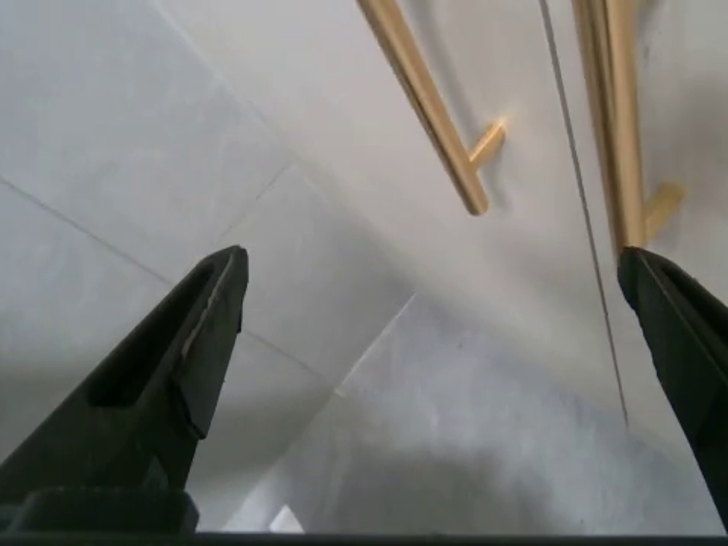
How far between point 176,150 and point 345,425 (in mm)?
533

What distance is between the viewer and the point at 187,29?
1.512 ft

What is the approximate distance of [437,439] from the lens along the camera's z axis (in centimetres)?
75.1

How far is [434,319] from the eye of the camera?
2.742ft

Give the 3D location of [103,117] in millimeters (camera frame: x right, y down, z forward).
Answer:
(-236, -142, 471)

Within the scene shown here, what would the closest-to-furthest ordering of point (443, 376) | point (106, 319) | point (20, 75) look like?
point (20, 75), point (106, 319), point (443, 376)

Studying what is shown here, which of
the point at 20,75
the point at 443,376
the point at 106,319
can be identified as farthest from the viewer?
the point at 443,376

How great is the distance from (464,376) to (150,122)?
547 mm

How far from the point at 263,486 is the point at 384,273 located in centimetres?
45.8

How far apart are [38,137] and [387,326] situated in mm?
554

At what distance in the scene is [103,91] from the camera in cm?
46.0

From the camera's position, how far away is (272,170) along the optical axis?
59.6cm

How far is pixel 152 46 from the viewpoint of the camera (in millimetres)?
470

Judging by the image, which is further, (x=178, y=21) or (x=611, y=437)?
(x=611, y=437)

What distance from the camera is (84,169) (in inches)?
19.01

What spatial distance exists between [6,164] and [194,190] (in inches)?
6.44

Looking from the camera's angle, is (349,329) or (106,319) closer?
(106,319)

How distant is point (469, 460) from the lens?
712 mm

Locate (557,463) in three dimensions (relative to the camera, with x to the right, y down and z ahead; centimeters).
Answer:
(25.9, 25.5, 64.5)

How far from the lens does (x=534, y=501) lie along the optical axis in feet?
2.115

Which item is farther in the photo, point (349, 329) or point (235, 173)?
point (349, 329)

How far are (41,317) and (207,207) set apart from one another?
7.75 inches

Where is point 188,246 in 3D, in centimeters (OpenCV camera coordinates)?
(-19.7, -3.0, 57.9)
